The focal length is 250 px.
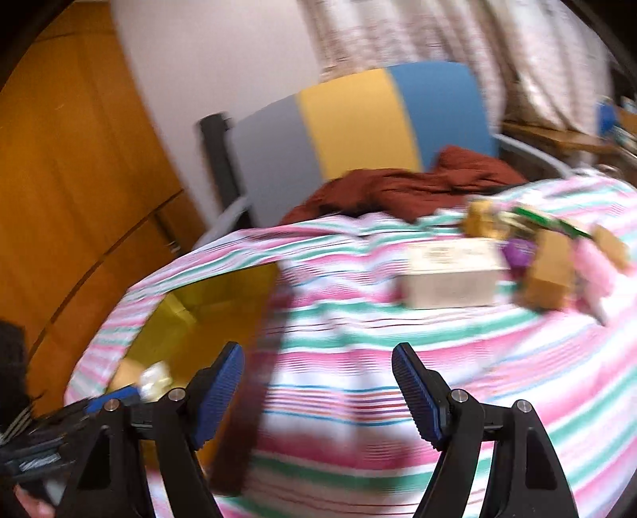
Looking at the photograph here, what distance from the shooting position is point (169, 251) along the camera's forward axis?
1.130 meters

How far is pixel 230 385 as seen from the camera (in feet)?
0.306

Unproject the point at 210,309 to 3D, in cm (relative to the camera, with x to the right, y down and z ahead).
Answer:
(-18.2, 5.3, 39.2)

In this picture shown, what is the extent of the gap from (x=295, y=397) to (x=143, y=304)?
581 millimetres

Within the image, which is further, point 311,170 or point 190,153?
point 190,153

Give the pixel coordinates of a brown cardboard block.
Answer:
(549,274)

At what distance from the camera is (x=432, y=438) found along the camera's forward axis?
0.202 feet

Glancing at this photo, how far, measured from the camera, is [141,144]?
94.2 cm

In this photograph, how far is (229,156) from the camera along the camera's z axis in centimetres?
104.5

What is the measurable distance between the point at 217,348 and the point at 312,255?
0.204m

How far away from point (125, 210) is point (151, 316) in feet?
2.887

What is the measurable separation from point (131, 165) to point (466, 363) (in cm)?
144.8

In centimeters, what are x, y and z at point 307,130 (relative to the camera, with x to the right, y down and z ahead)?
(-3.5, -59.2, 85.1)

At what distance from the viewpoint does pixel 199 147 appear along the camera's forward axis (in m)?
1.162

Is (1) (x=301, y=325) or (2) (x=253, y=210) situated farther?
(2) (x=253, y=210)

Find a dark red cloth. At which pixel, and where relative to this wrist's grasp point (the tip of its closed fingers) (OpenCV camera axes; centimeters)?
(406, 187), offset (15.3, -19.3, 25.1)

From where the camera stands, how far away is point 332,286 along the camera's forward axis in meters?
0.304

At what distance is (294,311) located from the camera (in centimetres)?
30.6

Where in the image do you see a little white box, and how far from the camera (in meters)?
(450, 279), 0.202 meters

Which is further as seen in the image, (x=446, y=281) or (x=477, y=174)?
(x=477, y=174)
